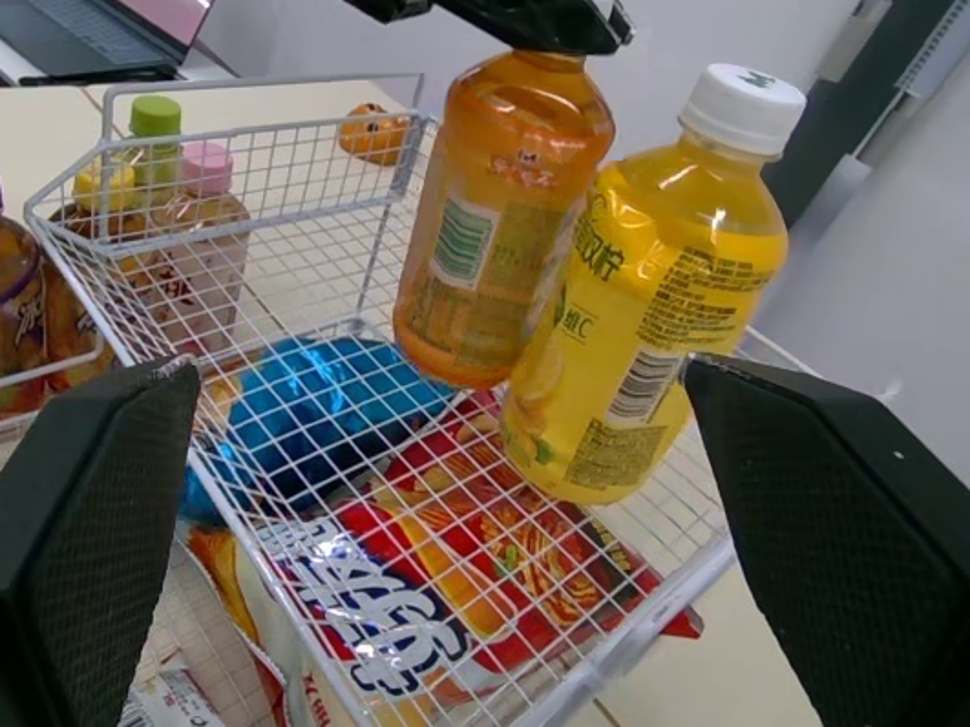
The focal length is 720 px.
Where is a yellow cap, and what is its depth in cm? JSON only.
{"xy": [86, 187], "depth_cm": 31.3}
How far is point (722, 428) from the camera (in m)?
0.094
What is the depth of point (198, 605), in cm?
33.8
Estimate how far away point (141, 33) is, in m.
1.107
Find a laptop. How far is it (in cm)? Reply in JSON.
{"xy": [130, 15], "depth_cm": 112.3}
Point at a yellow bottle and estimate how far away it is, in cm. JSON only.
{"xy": [678, 238], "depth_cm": 20.0}
